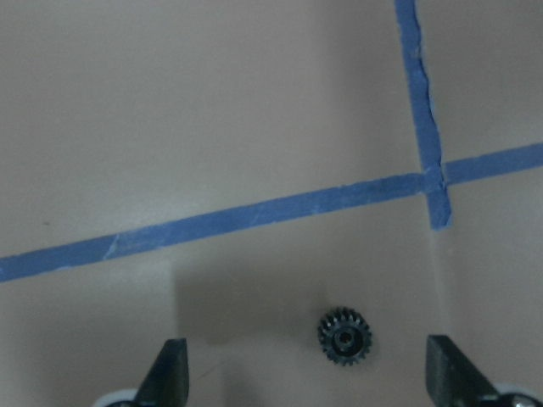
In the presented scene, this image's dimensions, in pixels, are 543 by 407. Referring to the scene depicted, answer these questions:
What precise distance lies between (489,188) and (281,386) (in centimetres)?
12.5

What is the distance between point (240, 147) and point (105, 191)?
5.9 centimetres

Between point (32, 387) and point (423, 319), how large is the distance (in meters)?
0.173

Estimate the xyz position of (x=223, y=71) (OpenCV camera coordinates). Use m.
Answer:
(-0.021, -0.055, 0.163)

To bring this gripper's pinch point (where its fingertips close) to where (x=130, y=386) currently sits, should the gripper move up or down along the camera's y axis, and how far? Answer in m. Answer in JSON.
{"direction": "down", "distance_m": 0.022}

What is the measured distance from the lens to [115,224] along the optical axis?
0.544ft

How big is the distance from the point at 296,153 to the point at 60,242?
0.349ft

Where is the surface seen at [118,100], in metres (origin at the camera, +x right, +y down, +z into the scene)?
(-0.064, -0.043, 0.162)

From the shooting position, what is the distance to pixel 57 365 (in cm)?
17.0

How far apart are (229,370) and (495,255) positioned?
127 millimetres

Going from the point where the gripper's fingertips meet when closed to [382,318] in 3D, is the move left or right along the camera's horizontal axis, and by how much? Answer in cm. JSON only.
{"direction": "right", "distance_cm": 3.5}

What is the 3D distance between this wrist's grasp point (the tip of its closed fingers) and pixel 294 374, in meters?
0.022

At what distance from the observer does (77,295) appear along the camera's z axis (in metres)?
0.168

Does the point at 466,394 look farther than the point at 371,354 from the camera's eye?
No

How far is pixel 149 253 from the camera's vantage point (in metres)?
0.167

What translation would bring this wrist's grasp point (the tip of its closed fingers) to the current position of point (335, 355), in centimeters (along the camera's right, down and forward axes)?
(1.4, 0.6, 0.5)

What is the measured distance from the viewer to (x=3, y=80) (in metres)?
0.161

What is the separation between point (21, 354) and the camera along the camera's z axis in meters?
0.169

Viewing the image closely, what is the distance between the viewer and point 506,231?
172 millimetres

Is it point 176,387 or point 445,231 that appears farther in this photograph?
point 445,231

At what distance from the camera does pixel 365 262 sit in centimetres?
17.1

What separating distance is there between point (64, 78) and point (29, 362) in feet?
0.400

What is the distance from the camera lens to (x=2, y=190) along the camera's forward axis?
0.537 ft

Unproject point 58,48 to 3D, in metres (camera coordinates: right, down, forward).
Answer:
(-0.088, -0.064, 0.160)

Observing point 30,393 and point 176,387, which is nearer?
point 176,387
